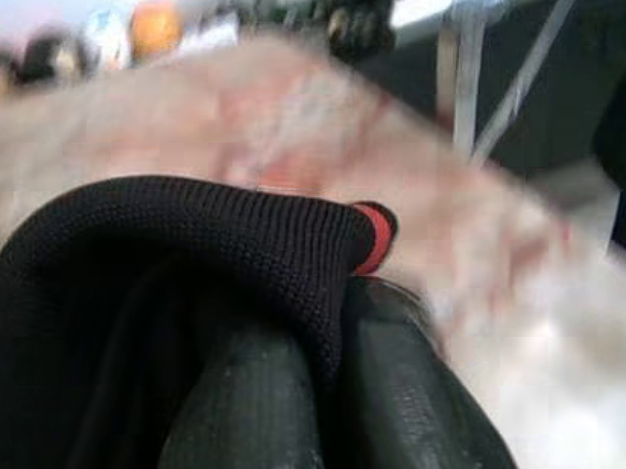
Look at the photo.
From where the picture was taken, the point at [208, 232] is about 2.9 in away.
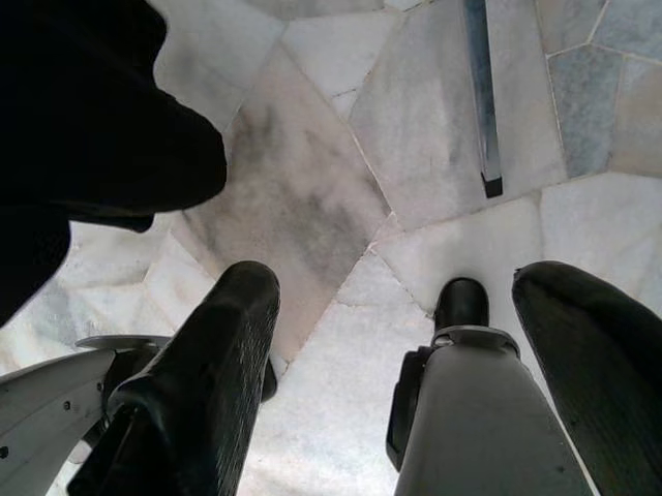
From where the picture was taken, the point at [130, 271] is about 30.1 in away.
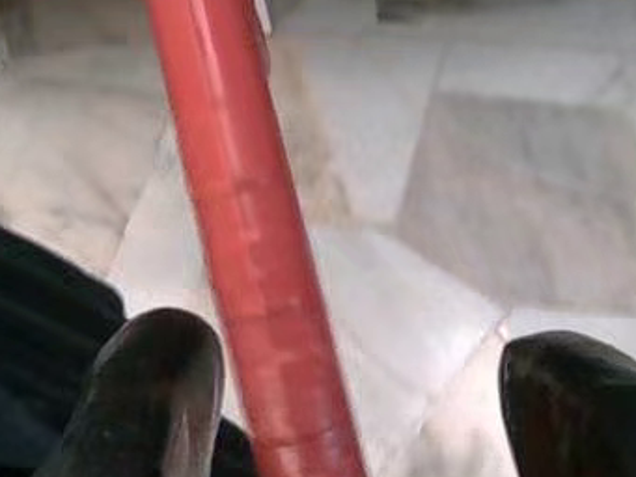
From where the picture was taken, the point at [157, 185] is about 35.9 in away.
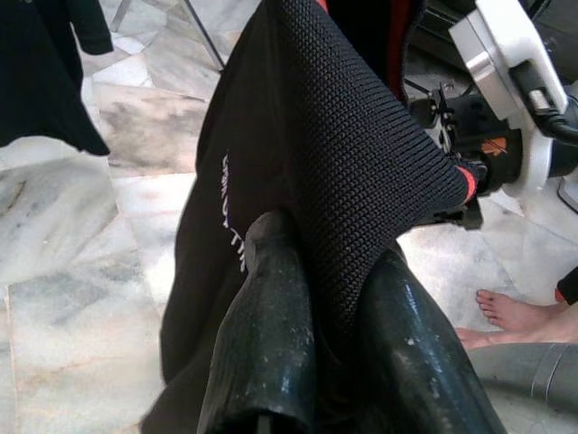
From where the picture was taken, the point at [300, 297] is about 2.3 in away.
